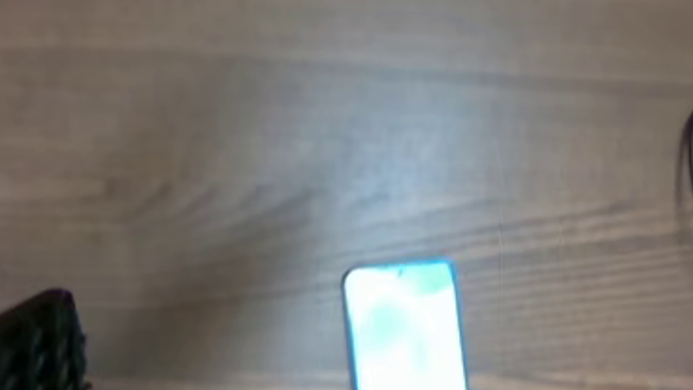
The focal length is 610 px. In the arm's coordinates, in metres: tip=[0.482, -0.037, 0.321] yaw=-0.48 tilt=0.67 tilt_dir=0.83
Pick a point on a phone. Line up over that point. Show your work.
Phone: pixel (400, 294)
Spot straight below the gripper: (278, 247)
Error right in the image ≈ 0.081 m
Error up in the image ≈ -0.030 m
Image right, in the arm's axes = (cos(yaw), sin(yaw)) = (cos(-0.48), sin(-0.48)) = (0.887, -0.462)
Image up, in the arm's axes = (-sin(yaw), cos(yaw)) = (0.462, 0.887)
Move = error right × image right + error up × image up = 0.081 × (0.887, -0.462) + (-0.030) × (0.462, 0.887) = (0.058, -0.064) m
Goal = tip + move = (0.482, -0.037) + (0.058, -0.064) = (0.540, -0.101) m
Length of the move = √(0.058² + (-0.064)²) = 0.086 m
Lined up before moving (within 0.02 m)? 0.086 ≥ 0.02, so no
